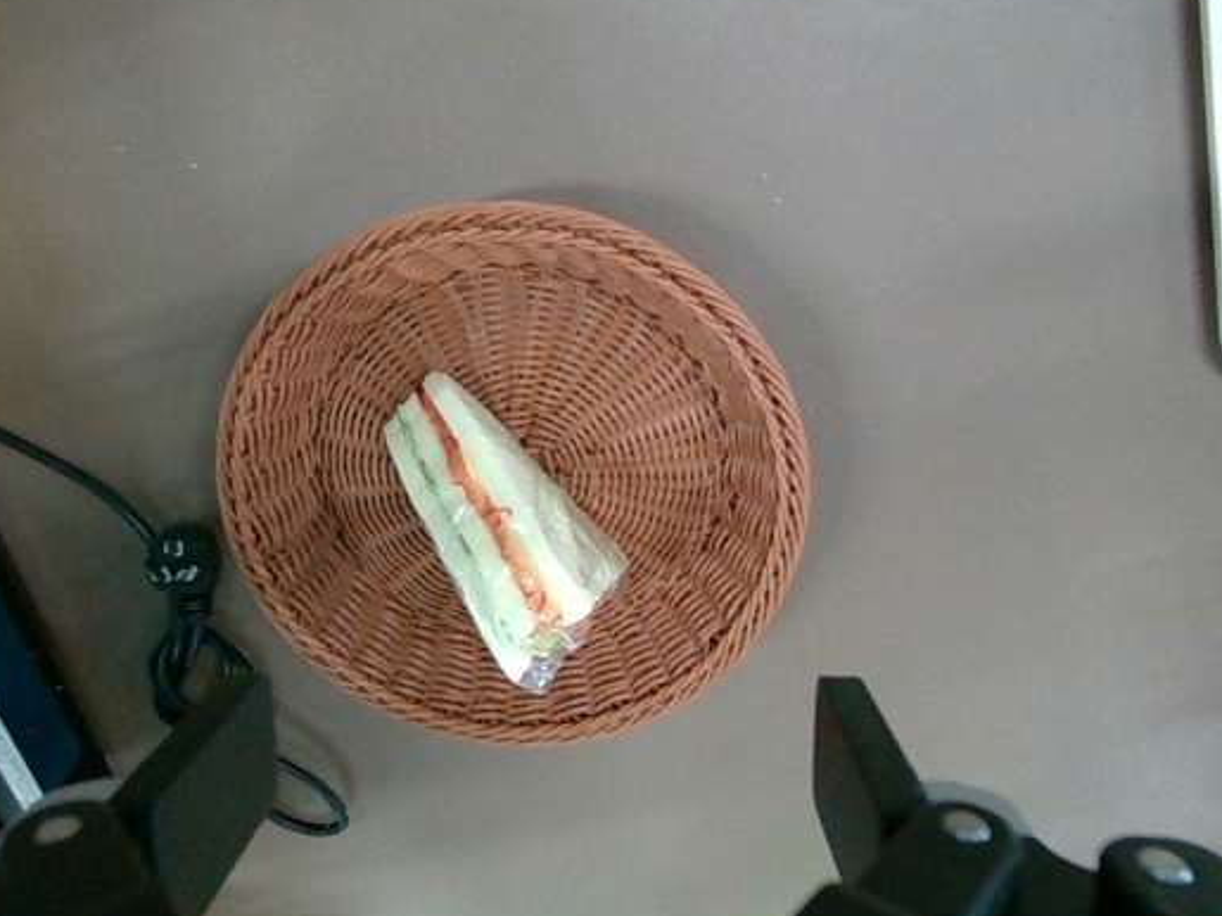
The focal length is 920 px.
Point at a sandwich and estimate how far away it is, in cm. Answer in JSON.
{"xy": [504, 523], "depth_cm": 41.8}
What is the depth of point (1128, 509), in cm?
51.2
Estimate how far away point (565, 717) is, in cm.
50.2
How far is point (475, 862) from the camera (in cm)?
59.4
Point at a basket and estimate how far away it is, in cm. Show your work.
Pixel: (340, 323)
Endpoints: (217, 473), (810, 473)
Apparent size = 810 - 217 = 593 px
Real size: about 29.0 cm
Depth = focal length * real size / apparent size = 920 * 29.0 / 593 = 45.0 cm
